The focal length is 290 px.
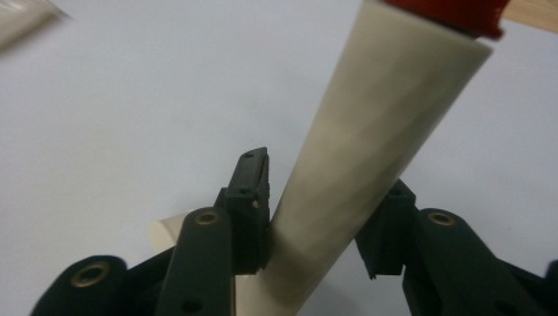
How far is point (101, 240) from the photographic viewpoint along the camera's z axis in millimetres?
201

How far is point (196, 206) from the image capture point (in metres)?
0.207

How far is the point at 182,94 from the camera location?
0.831 ft

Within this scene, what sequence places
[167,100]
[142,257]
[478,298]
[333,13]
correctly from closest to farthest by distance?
[478,298]
[142,257]
[167,100]
[333,13]

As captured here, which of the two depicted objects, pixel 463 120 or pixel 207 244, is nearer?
pixel 207 244

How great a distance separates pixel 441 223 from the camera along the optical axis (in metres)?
0.069

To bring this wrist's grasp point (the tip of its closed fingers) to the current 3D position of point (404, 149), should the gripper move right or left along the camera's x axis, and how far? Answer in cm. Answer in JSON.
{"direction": "right", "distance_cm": 1.9}

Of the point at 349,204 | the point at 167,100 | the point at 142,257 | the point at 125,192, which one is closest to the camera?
the point at 349,204

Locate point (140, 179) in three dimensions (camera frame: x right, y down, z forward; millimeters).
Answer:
(-107, 17, 220)

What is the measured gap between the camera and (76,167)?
0.229m

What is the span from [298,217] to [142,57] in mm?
266

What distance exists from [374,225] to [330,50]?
217 millimetres

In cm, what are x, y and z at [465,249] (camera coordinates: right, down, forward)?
(3.9, 1.9, 6.0)

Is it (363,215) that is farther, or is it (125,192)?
(125,192)

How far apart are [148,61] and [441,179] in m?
0.274

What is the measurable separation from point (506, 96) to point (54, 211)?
0.360 metres

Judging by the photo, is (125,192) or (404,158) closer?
(404,158)

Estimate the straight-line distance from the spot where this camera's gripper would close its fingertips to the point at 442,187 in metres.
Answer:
0.136

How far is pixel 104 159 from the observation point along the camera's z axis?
0.755 feet

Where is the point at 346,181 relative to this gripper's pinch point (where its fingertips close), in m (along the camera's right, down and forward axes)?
(0.008, -0.001, -0.043)

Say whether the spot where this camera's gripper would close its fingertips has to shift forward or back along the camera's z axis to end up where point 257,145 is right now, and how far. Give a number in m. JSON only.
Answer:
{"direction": "forward", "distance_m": 0.112}

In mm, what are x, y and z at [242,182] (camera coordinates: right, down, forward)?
(-10, 7, 83)

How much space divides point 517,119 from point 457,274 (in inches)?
8.87

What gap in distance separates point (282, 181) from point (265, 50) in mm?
132

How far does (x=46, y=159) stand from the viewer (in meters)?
0.235

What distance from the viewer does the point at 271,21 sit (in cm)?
28.5

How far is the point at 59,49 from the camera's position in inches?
11.55
